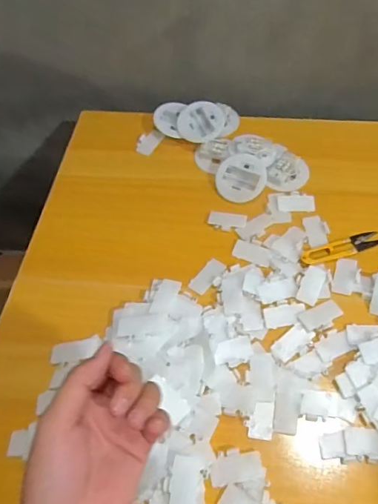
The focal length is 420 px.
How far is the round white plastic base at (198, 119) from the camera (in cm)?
61.1
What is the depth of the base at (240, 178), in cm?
56.3
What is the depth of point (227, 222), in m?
0.535
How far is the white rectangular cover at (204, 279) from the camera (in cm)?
49.8
